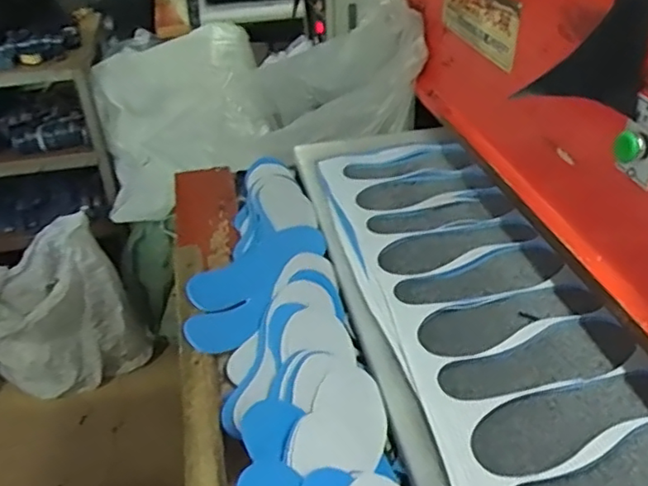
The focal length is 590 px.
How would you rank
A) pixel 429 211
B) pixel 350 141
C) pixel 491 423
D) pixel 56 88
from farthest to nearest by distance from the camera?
pixel 56 88 → pixel 350 141 → pixel 429 211 → pixel 491 423

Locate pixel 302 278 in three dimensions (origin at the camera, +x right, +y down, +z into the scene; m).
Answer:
(-0.032, 0.051, 0.855)

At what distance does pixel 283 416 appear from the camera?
2.064 ft

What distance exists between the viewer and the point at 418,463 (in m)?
0.63

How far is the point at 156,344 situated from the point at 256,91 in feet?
2.98

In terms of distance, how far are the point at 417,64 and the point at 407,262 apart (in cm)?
50.6

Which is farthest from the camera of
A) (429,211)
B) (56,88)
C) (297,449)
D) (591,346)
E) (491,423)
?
(56,88)

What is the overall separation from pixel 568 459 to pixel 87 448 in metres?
1.44

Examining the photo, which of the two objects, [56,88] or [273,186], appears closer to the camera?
[273,186]

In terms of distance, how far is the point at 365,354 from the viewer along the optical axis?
75.1 centimetres

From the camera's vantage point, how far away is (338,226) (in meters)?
0.96

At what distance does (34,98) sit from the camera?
1542 mm

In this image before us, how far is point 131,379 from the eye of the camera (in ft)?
6.09

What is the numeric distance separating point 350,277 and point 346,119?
0.49 metres

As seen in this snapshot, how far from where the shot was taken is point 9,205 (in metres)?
1.68

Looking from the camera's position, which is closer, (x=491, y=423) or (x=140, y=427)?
(x=491, y=423)

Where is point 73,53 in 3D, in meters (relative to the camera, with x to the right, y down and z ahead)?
(-0.645, -0.488, 1.506)

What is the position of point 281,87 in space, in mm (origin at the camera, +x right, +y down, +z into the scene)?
(-102, -375, 1412)

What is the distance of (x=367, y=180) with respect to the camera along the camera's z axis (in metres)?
1.04

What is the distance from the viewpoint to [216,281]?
0.81 m

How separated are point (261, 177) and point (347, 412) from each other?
0.55 m

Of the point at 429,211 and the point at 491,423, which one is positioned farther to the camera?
the point at 429,211

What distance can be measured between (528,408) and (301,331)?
0.944 feet
